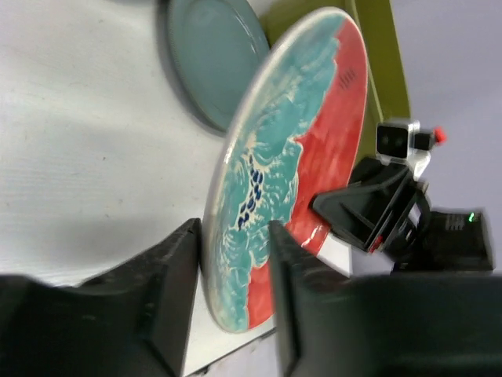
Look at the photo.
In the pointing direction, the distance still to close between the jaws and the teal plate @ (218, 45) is 0.345m.
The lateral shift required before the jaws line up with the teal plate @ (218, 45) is 0.034m to the left.
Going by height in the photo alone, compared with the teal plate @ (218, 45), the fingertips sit lower.
